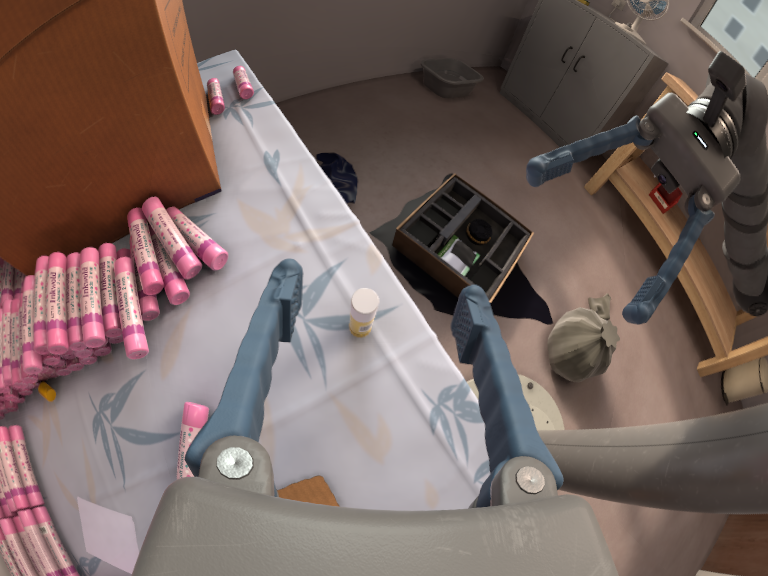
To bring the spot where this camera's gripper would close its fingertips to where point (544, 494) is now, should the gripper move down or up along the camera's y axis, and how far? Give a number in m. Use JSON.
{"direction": "down", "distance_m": 0.049}

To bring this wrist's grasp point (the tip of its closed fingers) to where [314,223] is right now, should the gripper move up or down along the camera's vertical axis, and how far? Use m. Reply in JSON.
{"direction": "up", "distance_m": 0.083}

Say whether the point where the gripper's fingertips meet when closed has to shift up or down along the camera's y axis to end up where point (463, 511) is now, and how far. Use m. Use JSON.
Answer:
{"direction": "down", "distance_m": 0.041}

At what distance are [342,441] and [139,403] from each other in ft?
0.755

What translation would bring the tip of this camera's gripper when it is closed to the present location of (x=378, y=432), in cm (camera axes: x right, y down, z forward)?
(-0.3, 13.4, 9.9)

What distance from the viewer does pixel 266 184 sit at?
0.371 metres

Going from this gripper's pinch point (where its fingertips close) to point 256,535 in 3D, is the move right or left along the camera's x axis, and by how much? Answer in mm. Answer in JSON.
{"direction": "left", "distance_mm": 20}

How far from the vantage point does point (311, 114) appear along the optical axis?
1.416 meters

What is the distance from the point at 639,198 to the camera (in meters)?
1.202

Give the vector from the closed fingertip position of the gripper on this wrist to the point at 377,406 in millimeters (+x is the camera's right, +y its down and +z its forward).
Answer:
(-4, 110, 108)

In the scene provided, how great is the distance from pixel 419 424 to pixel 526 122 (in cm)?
205.5

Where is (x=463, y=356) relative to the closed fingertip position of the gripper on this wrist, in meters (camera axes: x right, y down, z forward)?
(0.043, 0.029, -0.026)

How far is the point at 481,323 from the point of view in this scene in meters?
0.143

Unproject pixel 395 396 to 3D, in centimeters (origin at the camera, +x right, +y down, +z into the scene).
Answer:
(1.1, 10.7, 29.1)

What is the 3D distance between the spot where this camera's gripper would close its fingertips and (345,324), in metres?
0.146

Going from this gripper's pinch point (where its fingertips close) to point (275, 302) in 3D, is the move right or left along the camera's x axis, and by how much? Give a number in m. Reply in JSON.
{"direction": "left", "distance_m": 0.047}

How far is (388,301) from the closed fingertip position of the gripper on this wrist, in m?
0.153

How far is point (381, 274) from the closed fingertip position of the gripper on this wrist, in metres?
0.165

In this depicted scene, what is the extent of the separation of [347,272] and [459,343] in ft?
0.656

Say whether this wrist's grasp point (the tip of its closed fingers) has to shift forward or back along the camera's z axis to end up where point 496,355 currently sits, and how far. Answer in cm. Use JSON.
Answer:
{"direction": "back", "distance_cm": 5.3}
